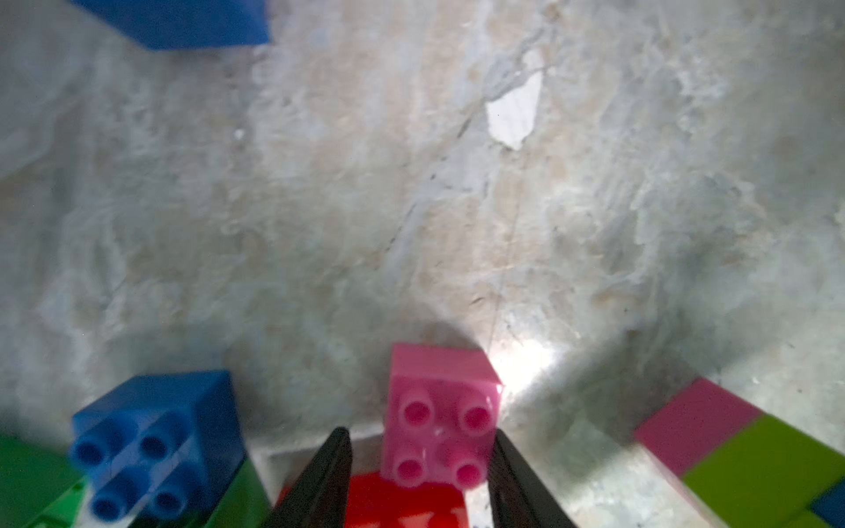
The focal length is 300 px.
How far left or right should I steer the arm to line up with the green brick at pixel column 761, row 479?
97 millimetres right

